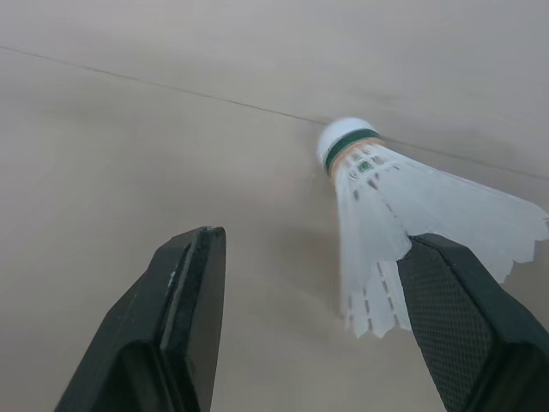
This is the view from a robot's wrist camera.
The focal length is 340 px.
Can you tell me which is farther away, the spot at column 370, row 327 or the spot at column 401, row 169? The spot at column 401, row 169
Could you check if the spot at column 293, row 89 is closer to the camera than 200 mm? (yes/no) Yes
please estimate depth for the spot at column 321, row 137 144 mm
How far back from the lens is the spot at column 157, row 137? 134 mm
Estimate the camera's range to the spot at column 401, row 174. 127 mm
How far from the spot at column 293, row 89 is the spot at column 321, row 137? 30 mm
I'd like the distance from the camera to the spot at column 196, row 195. 122 mm
